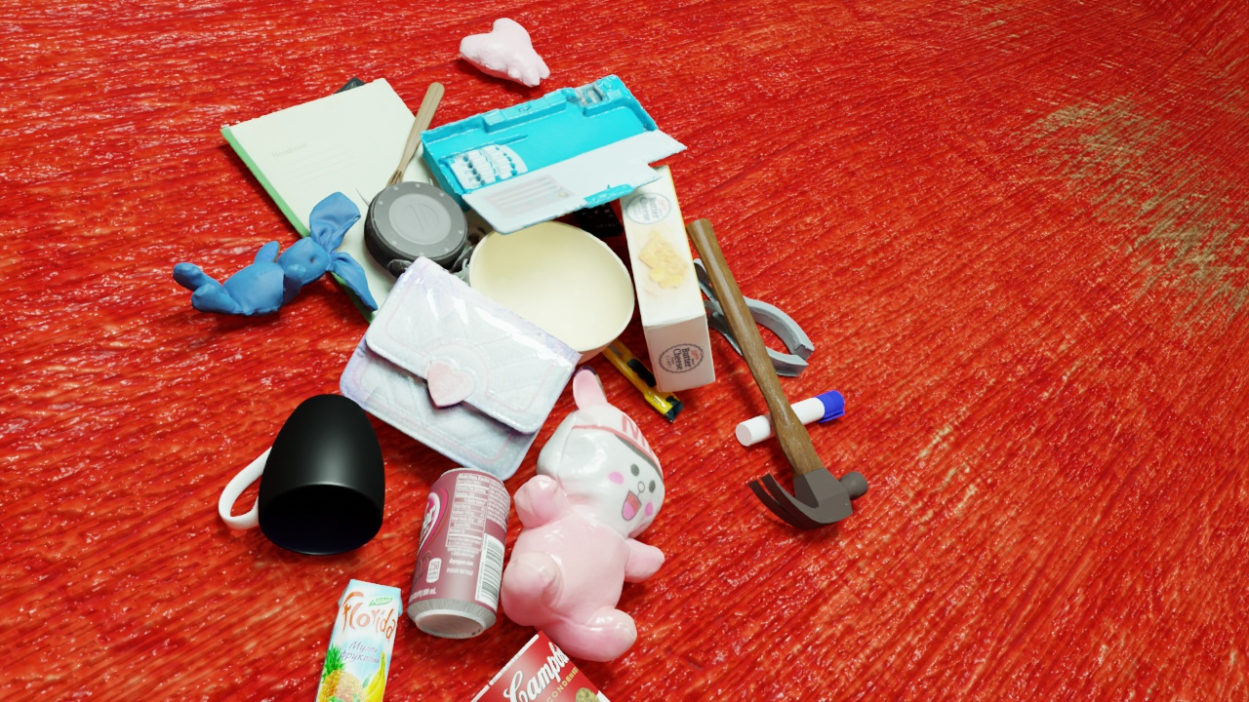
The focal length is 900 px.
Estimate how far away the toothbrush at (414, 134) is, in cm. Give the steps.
Opposite edges: (439, 83), (393, 185)
Actual size across the view: about 11.1 cm
Size in the image = sqrt((439 - 393)^2 + (185 - 83)^2) = 112 px
Depth = focal length * actual size / size in the image = 900 * 11.1 / 112 = 89.2 cm
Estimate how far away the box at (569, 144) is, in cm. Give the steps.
Opposite edges: (442, 187), (655, 122)
Actual size across the view: about 21.9 cm
Size in the image = sqrt((655 - 442)^2 + (187 - 122)^2) = 223 px
Depth = focal length * actual size / size in the image = 900 * 21.9 / 223 = 88.4 cm
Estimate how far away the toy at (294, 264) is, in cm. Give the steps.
Opposite edges: (177, 282), (346, 253)
Actual size across the view: about 14.2 cm
Size in the image = sqrt((346 - 177)^2 + (282 - 253)^2) = 171 px
Depth = focal length * actual size / size in the image = 900 * 14.2 / 171 = 74.7 cm
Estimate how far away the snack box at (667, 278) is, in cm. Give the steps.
Opposite edges: (657, 170), (704, 386)
Actual size across the view: about 21.4 cm
Size in the image = sqrt((704 - 657)^2 + (386 - 170)^2) = 221 px
Depth = focal length * actual size / size in the image = 900 * 21.4 / 221 = 87.1 cm
